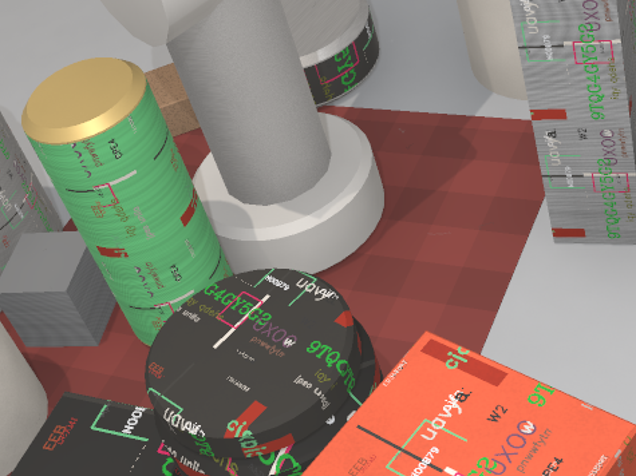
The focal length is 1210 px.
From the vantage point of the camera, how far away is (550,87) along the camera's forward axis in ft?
1.57

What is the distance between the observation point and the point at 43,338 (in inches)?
22.68

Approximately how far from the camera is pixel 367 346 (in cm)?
41.8

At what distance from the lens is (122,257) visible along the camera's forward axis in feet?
1.67

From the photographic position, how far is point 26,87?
0.75 meters

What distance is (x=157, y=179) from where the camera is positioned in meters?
0.49

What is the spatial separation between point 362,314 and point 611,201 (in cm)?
12.0

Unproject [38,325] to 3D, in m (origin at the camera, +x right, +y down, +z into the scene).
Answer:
(-0.131, 0.041, 0.569)

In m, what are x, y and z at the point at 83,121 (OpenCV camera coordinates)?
(-0.091, -0.045, 0.467)

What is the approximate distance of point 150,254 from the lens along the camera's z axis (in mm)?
510

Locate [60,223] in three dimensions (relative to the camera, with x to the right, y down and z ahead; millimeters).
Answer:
(-134, -7, 632)

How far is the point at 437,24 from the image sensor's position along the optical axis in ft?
2.26

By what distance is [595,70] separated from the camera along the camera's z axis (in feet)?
1.53
